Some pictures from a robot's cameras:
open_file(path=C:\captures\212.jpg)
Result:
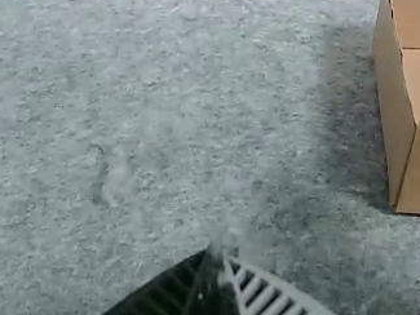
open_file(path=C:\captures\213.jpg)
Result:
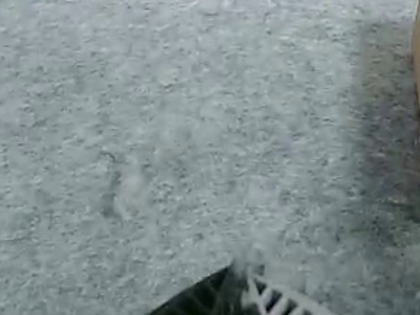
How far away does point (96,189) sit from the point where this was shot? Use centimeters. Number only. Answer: 29.4
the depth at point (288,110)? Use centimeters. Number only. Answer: 32.9
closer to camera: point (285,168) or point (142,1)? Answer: point (285,168)
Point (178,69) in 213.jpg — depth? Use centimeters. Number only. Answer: 36.3
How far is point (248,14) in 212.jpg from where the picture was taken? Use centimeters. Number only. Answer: 40.9
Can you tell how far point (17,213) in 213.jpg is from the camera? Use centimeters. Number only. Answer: 28.6
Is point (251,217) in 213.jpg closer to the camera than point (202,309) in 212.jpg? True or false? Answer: false
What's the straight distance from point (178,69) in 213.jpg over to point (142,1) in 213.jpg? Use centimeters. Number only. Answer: 8.6
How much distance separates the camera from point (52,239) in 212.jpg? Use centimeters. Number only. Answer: 26.4
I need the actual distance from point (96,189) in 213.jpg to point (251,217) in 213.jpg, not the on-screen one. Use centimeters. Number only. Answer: 7.2
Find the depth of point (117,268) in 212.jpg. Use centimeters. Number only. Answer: 24.9
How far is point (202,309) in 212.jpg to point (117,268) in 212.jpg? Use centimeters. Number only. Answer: 13.5
